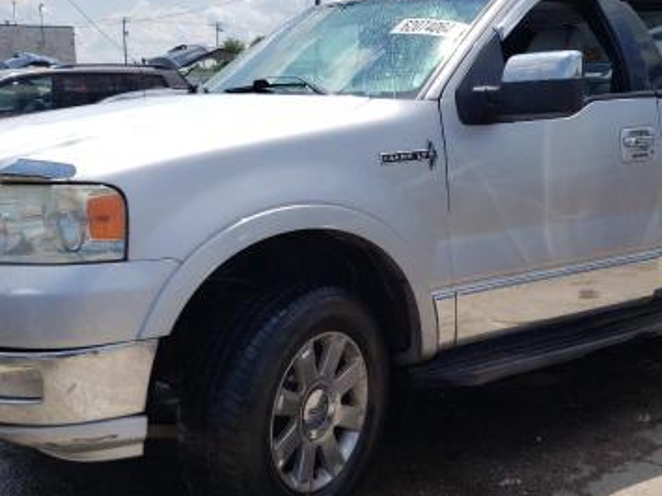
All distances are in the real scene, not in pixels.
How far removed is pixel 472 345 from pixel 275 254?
37.0 inches

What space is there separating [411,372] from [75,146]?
1.44 metres

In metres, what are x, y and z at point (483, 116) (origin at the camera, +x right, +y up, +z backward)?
(0.56, 0.48, -3.50)

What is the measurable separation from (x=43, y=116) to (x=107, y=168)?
1047 mm

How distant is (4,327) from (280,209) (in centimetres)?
86

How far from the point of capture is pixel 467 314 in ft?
11.8

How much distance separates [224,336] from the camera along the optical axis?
3.05 meters

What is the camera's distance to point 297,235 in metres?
3.26

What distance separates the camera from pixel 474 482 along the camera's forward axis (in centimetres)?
368

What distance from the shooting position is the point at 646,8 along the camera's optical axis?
458 cm

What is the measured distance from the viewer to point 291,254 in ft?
10.9

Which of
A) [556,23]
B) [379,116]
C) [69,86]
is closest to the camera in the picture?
[379,116]

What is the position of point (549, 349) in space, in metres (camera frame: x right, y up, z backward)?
(0.87, -0.41, -3.81)

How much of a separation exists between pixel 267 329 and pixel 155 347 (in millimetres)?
356

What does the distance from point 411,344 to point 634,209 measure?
1260 mm

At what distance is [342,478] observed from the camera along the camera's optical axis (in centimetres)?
332

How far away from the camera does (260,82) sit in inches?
160

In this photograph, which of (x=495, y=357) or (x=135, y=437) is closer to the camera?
(x=135, y=437)

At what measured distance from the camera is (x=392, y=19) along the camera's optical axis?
161 inches

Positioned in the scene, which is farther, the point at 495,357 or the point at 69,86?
the point at 69,86

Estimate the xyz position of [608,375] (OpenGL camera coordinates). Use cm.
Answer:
(143, -66, -488)

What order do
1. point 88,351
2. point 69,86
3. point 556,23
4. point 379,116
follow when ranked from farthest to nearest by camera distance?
1. point 69,86
2. point 556,23
3. point 379,116
4. point 88,351
